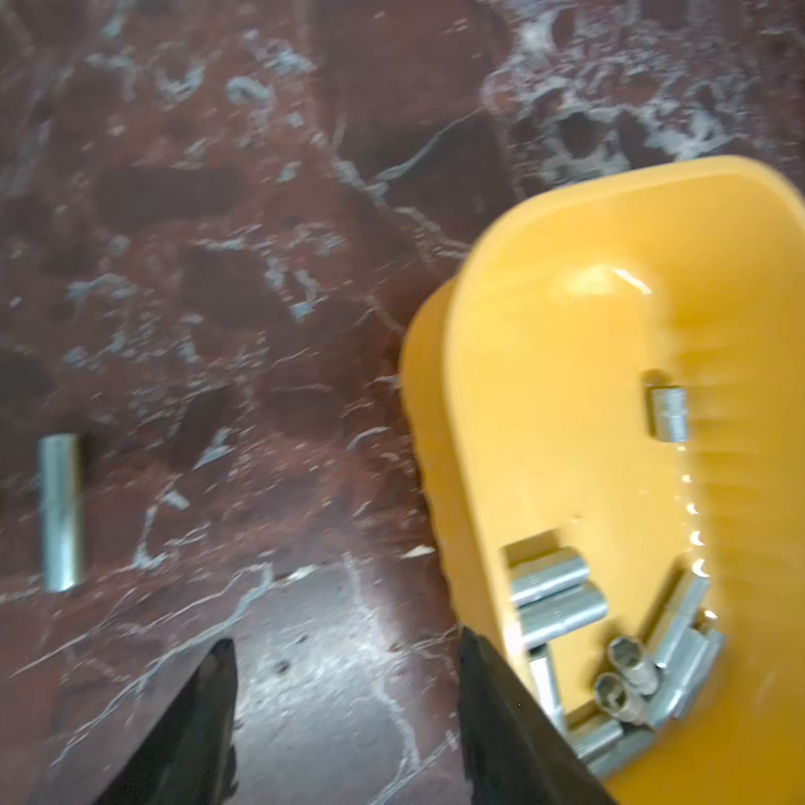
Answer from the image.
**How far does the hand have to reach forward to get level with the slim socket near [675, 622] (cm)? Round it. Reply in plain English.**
Depth-wise, along the approach, the slim socket near [675, 622] lies in front of the fingers by 9 centimetres.

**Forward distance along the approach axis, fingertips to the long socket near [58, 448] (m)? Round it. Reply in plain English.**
Ignoring sideways offset, the long socket near [58, 448] is ahead of the fingertips along the approach axis by 0.06 metres.

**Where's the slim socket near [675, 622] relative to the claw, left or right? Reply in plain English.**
In the photo, the slim socket near [675, 622] is found to the right of the gripper.

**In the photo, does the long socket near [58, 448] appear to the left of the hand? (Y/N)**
Y

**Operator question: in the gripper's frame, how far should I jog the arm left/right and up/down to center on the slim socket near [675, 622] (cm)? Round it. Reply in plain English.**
The alignment correction needed for the slim socket near [675, 622] in gripper coordinates is 16 centimetres to the right and 10 centimetres down.

